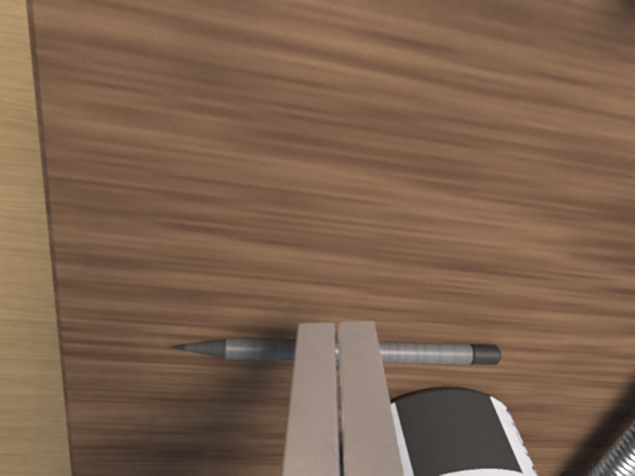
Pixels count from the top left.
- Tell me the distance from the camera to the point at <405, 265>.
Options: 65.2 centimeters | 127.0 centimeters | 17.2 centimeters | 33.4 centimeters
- 17.2 centimeters
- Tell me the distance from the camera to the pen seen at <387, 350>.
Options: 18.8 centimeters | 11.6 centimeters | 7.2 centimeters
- 18.8 centimeters
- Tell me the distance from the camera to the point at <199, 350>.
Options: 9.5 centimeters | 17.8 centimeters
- 17.8 centimeters
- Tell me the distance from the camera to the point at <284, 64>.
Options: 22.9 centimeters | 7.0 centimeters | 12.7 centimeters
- 12.7 centimeters
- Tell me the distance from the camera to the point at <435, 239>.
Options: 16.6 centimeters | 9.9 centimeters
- 16.6 centimeters
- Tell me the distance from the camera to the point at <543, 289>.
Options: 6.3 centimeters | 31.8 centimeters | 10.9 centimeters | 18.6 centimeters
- 18.6 centimeters
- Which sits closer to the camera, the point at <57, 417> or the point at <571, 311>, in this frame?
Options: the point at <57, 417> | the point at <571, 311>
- the point at <571, 311>
